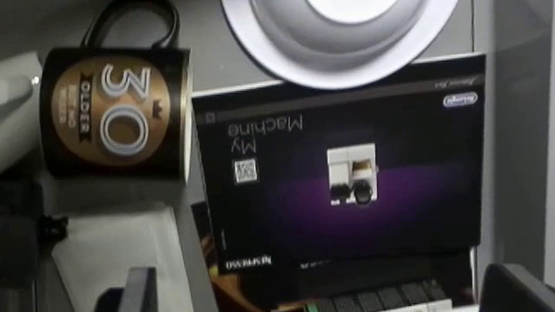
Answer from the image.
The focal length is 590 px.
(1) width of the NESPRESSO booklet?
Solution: 13.6 centimeters
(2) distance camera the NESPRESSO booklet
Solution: 45.4 centimeters
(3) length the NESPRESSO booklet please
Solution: 20.8 centimeters
